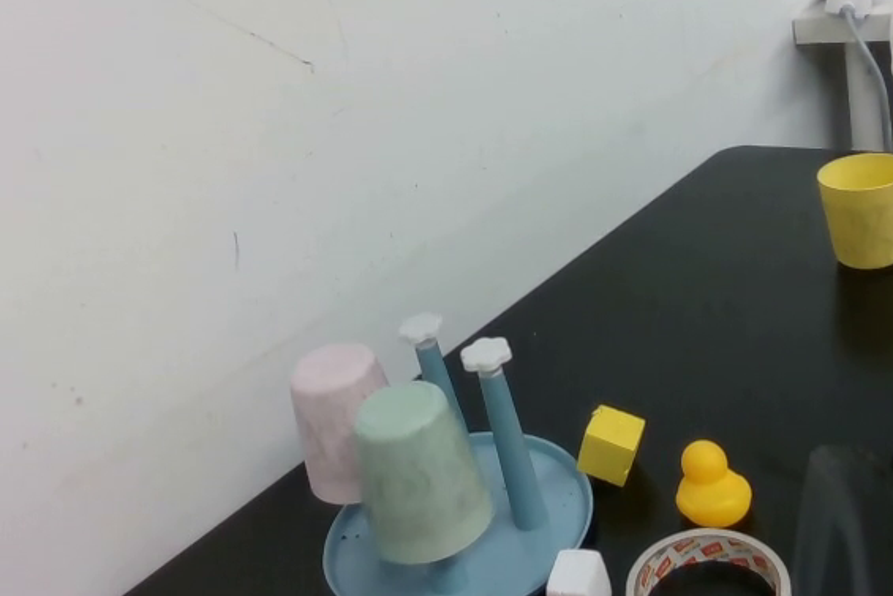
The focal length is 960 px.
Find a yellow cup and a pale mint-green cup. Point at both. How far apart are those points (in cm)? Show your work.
Yellow cup: at (863, 207), depth ≈ 83.6 cm
Pale mint-green cup: at (421, 468), depth ≈ 53.0 cm
Gap in the image plane ≈ 39.0 cm
Depth gap = 83.6 - 53.0 = 30.6 cm
Distance = sqrt(gap in the image plane^2 + depth gap^2) = sqrt(39.0^2 + 30.6^2) = 49.6 cm
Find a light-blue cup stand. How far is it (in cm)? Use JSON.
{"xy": [546, 479], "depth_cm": 68.1}
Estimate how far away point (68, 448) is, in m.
0.66
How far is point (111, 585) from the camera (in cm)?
69.3
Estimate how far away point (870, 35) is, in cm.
126.9
